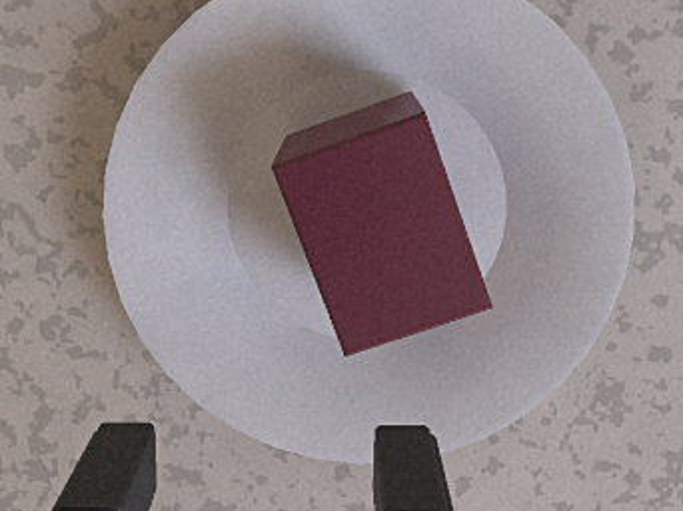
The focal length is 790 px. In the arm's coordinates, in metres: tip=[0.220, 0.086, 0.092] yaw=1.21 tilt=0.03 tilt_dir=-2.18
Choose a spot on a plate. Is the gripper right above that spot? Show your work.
Plate: pixel (240, 246)
Spot straight below the gripper: (302, 262)
Offset right in the image ≈ -0.019 m
Offset up in the image ≈ 0.005 m
Image right, in the arm's axes = (cos(yaw), sin(yaw)) = (cos(1.21), sin(1.21)) = (0.353, 0.936)
Image up, in the arm's axes = (-sin(yaw), cos(yaw)) = (-0.936, 0.353)
Move = offset right · image right + offset up · image up = -0.019 · (0.353, 0.936) + 0.005 · (-0.936, 0.353) = (-0.011, -0.016) m
Target = tip + move = (0.220, 0.086) + (-0.011, -0.016) = (0.209, 0.070) m
Distance to move = √((-0.011)² + (-0.016)²) = 0.019 m
Lined up (within 0.02 m)? 0.019 < 0.02, so yes
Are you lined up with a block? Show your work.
Block: pixel (380, 224)
Spot straight below the gripper: (302, 262)
Offset right in the image ≈ 0.021 m
Offset up in the image ≈ 0.025 m
Image right, in the arm's axes = (cos(yaw), sin(yaw)) = (cos(1.21), sin(1.21)) = (0.353, 0.936)
Image up, in the arm's axes = (-sin(yaw), cos(yaw)) = (-0.936, 0.353)
Move = offset right · image right + offset up · image up = 0.021 · (0.353, 0.936) + 0.025 · (-0.936, 0.353) = (-0.016, 0.028) m
Target = tip + move = (0.220, 0.086) + (-0.016, 0.028) = (0.204, 0.114) m
Distance to move = √((-0.016)² + 0.028²) = 0.032 m
Lined up (within 0.02 m)? 0.032 ≥ 0.02, so no
